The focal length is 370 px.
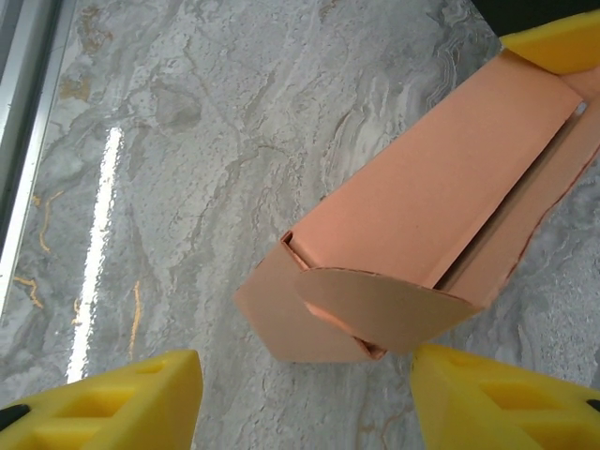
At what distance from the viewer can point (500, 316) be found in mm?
233

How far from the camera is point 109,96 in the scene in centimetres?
22.7

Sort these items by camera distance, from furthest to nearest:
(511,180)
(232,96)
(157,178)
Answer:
1. (232,96)
2. (157,178)
3. (511,180)

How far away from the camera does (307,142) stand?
24.2cm

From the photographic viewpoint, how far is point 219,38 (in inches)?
9.89

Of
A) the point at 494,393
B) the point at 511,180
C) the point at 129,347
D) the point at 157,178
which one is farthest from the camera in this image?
the point at 157,178

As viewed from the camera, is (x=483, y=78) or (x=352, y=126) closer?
(x=483, y=78)

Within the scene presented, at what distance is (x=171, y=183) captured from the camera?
0.721 feet

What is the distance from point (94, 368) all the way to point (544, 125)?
23.4 centimetres

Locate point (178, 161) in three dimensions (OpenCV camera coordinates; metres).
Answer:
(-0.075, -0.039, 0.224)

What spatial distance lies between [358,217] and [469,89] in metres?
0.07

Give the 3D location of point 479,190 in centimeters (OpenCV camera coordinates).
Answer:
(5.6, -1.1, 11.5)

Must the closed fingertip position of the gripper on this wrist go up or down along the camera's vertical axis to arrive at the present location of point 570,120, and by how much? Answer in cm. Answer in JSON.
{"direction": "up", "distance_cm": 7.7}

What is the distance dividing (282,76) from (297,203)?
93mm

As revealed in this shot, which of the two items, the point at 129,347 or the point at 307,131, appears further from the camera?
the point at 307,131

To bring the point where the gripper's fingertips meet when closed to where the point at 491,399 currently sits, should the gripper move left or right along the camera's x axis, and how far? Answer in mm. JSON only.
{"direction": "right", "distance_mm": 33}

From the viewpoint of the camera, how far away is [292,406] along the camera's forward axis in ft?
0.65

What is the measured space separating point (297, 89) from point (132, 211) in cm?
13.4

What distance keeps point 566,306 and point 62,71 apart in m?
0.36

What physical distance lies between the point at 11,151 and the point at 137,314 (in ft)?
0.39

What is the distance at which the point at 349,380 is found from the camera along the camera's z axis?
8.18 inches

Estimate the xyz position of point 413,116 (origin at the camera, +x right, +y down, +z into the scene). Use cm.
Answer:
(8.1, -7.8, 26.2)

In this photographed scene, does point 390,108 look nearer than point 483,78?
No

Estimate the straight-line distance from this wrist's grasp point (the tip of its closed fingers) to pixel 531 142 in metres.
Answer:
0.11

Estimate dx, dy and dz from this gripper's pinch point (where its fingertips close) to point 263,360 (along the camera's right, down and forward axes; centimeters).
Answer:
(-2.2, 4.0, 11.0)

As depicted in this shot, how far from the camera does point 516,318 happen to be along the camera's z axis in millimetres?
235

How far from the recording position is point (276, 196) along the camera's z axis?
0.751 ft
